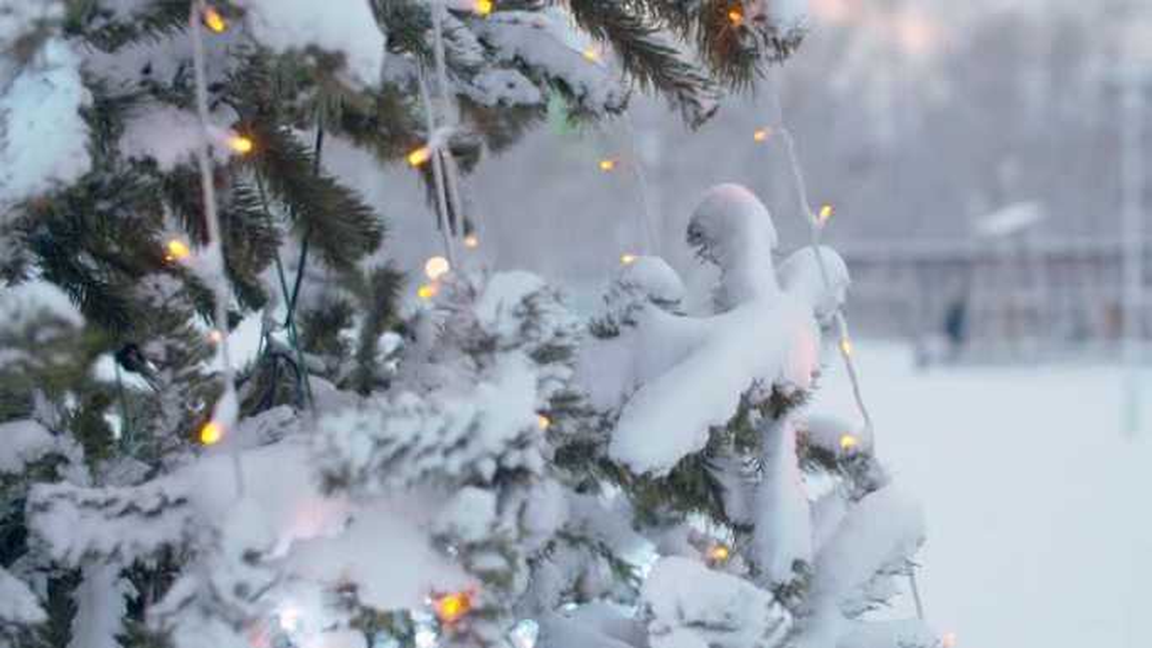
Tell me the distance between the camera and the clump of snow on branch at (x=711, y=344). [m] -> About 1.42 meters.
